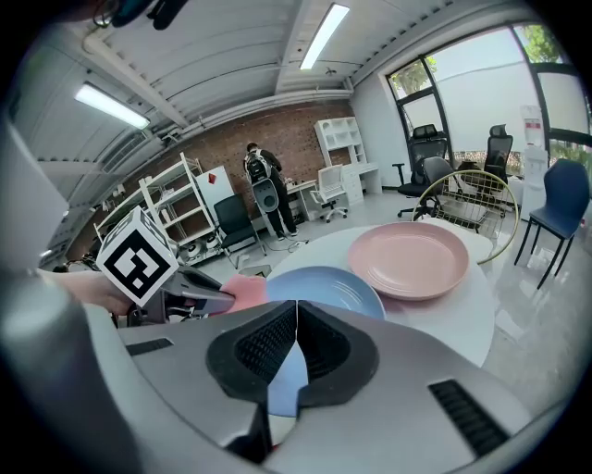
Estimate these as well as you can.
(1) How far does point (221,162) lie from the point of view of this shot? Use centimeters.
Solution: 247.8 centimeters.
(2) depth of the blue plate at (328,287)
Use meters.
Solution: 0.267 meters.
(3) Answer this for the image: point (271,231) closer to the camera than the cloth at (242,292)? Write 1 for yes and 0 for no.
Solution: 0
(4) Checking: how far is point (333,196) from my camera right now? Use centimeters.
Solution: 217.1 centimeters.
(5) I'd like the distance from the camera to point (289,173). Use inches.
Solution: 114.2 inches.
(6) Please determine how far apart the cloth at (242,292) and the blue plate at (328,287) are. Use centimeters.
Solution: 16.3 centimeters.
